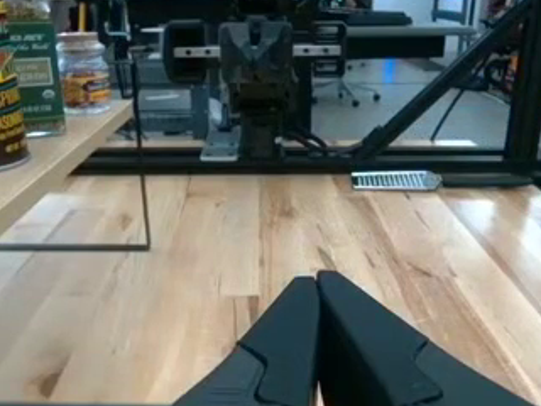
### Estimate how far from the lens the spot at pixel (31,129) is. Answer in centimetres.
37.2 cm, roughly.

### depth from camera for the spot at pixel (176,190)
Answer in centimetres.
I'd say 67.0 cm.

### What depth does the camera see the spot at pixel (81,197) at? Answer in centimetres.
64.8 cm.

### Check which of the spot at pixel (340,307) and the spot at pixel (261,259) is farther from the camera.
The spot at pixel (261,259), it's more distant.

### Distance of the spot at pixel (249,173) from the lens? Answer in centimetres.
It's roughly 73.6 cm from the lens.

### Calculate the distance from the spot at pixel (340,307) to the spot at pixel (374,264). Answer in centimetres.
Close to 42.7 cm.

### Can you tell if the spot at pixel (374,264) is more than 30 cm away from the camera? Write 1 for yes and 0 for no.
1

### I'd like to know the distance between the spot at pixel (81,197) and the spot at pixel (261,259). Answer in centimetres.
~26.4 cm

